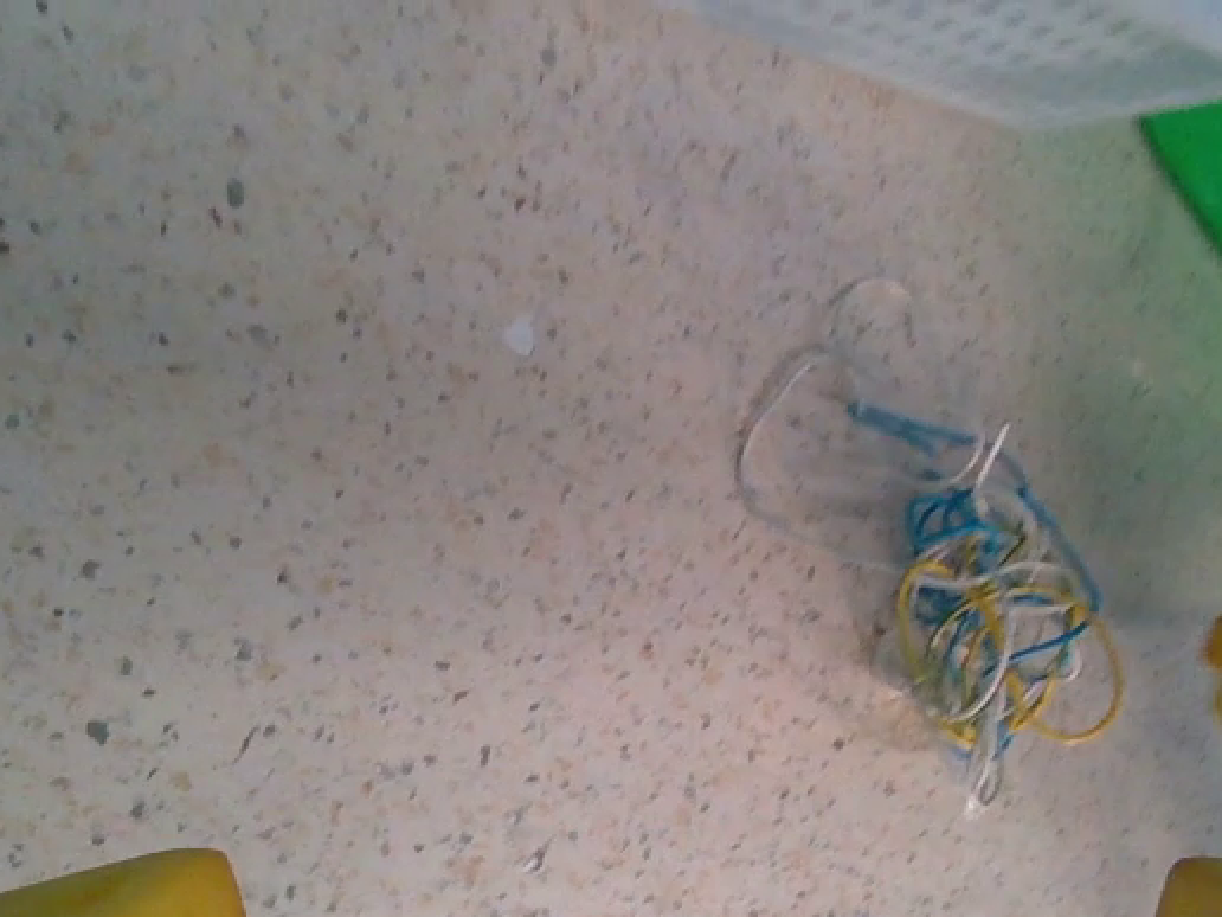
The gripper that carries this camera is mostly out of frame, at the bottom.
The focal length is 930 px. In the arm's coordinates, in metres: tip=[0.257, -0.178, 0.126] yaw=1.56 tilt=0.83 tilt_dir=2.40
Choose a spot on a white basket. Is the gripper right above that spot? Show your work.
White basket: pixel (1017, 60)
Spot straight below the gripper: (365, 786)
Offset right in the picture ≈ 0.144 m
Offset up in the picture ≈ 0.186 m
Picture right, in the arm's axes = (cos(yaw), sin(yaw)) = (cos(1.56), sin(1.56)) = (0.011, 1.000)
Picture up, in the arm's axes = (-sin(yaw), cos(yaw)) = (-1.000, 0.011)
Move = offset right × picture right + offset up × picture up = 0.144 × (0.011, 1.000) + 0.186 × (-1.000, 0.011) = (-0.184, 0.146) m
Target = tip + move = (0.257, -0.178) + (-0.184, 0.146) = (0.073, -0.032) m
Length of the move = √((-0.184)² + 0.146²) = 0.235 m
Lined up (within 0.02 m)? 0.235 ≥ 0.02, so no
